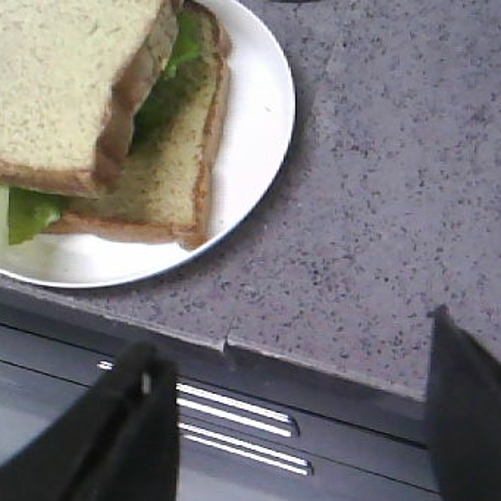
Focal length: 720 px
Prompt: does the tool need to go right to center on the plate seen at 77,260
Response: No

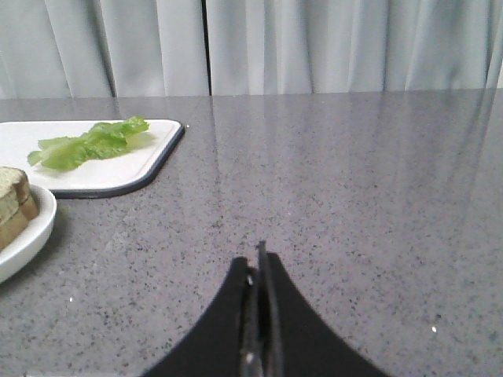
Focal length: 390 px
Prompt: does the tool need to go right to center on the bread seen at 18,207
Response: No

